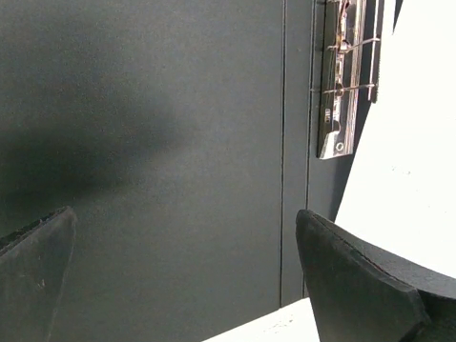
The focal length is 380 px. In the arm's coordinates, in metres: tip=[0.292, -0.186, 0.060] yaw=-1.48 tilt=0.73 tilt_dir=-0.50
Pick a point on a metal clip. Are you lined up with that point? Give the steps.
Metal clip: pixel (345, 6)
Going straight down, the gripper lands at: (148, 185)
Offset right in the picture: about 0.115 m
Offset up in the picture: about 0.090 m
Picture right, in the arm's axes = (cos(yaw), sin(yaw)) = (cos(-1.48), sin(-1.48)) = (0.091, -0.996)
Picture up, in the arm's axes = (-sin(yaw), cos(yaw)) = (0.996, 0.091)
Move = offset right * picture right + offset up * picture up = 0.115 * (0.091, -0.996) + 0.090 * (0.996, 0.091) = (0.100, -0.106) m
Goal = tip + move = (0.292, -0.186) + (0.100, -0.106) = (0.392, -0.292) m
Distance to move = sqrt(0.100^2 + (-0.106)^2) = 0.146 m
Lined up (within 0.02 m)? 0.146 >= 0.02, so no
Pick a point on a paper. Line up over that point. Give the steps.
Paper: pixel (424, 193)
Going straight down, the gripper lands at: (148, 185)
Offset right in the picture: about 0.224 m
Offset up in the picture: about -0.040 m
Picture right, in the arm's axes = (cos(yaw), sin(yaw)) = (cos(-1.48), sin(-1.48)) = (0.091, -0.996)
Picture up, in the arm's axes = (-sin(yaw), cos(yaw)) = (0.996, 0.091)
Move = offset right * picture right + offset up * picture up = 0.224 * (0.091, -0.996) + (-0.040) * (0.996, 0.091) = (-0.019, -0.227) m
Goal = tip + move = (0.292, -0.186) + (-0.019, -0.227) = (0.273, -0.413) m
Distance to move = sqrt((-0.019)^2 + (-0.227)^2) = 0.228 m
Lined up before moving (within 0.02 m)? 0.228 >= 0.02, so no
